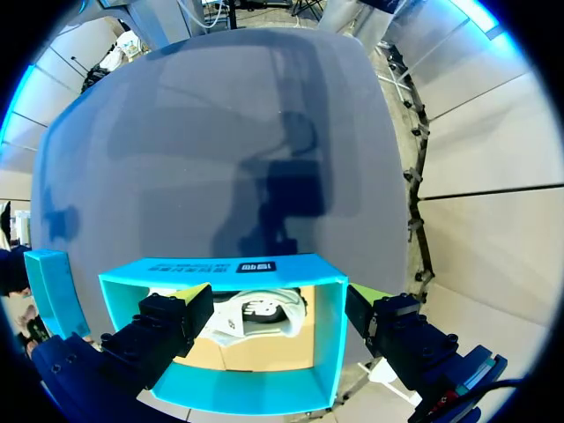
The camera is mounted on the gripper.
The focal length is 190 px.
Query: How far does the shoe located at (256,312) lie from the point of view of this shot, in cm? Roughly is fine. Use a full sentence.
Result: The scene depth at the shoe located at (256,312) is 28 centimeters.
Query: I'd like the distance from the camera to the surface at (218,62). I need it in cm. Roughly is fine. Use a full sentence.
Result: From the lens, the surface at (218,62) is about 33 centimeters away.
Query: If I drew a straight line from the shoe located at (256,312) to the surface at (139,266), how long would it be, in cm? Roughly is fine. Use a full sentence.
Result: The estimated distance from the surface at (139,266) to the shoe located at (256,312) is 22 centimeters.
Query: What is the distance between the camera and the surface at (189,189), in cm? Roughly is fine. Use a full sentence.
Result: From where the picture was taken, the surface at (189,189) is about 33 centimeters away.
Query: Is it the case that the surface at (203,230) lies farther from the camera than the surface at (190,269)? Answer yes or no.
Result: yes
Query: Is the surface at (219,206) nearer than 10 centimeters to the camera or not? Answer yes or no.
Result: no
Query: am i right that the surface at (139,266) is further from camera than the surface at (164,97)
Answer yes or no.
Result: no
